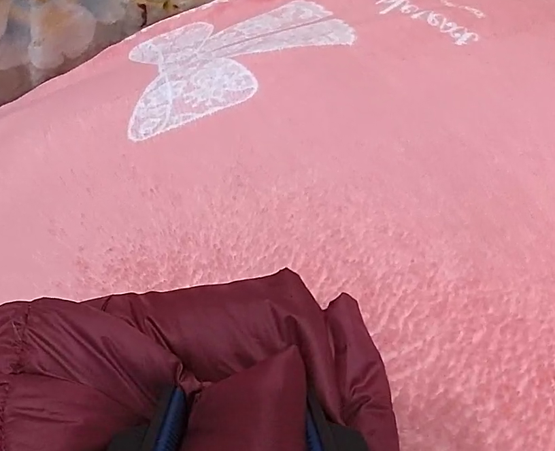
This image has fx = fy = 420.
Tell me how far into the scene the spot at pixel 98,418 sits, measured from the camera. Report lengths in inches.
Looks like 3.7 inches.
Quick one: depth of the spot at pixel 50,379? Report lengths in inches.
3.9 inches from the camera.
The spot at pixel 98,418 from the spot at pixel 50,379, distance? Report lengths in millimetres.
~19 millimetres
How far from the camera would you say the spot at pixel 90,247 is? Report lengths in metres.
About 0.218 metres.
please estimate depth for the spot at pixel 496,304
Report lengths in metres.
Somewhere near 0.133 metres.
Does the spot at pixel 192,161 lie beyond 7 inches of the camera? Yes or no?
yes
